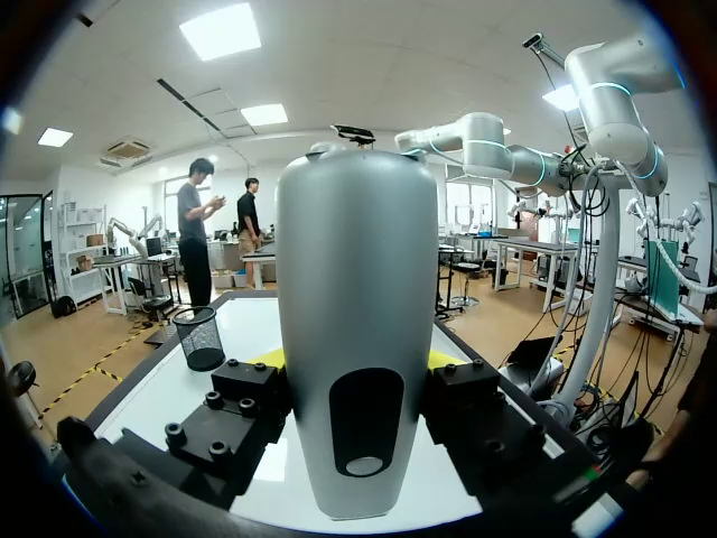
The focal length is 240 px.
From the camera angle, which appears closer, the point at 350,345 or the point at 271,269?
the point at 350,345

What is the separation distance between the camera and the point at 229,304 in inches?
26.36

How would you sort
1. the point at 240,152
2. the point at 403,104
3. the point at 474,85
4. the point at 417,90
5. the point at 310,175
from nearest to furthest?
the point at 310,175, the point at 474,85, the point at 417,90, the point at 403,104, the point at 240,152

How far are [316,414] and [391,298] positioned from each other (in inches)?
2.01

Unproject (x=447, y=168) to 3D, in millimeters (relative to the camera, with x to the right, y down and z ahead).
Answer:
(2088, -2206, 4975)

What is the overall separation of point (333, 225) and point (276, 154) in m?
5.216

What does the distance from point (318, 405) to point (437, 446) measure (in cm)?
22.1

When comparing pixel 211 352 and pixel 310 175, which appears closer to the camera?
pixel 310 175

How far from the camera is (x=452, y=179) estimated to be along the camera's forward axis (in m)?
4.973

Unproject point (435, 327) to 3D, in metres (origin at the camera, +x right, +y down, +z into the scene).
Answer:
(0.177, 0.150, 0.512)

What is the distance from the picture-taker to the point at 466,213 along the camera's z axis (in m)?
5.084

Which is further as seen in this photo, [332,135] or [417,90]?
[332,135]

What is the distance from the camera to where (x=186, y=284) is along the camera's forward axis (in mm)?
3727

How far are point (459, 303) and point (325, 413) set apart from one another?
9.513 ft

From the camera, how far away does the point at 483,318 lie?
2.204 metres

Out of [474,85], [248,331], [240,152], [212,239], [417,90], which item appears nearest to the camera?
[248,331]

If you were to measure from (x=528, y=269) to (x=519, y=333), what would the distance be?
309.0cm

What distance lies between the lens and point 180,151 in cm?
312.3

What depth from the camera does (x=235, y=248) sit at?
149.37 inches

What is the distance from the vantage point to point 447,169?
4.978m

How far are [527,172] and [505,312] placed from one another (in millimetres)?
2315

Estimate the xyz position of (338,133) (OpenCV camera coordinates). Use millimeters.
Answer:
(-141, -928, 1526)

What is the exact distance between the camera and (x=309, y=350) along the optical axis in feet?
0.231
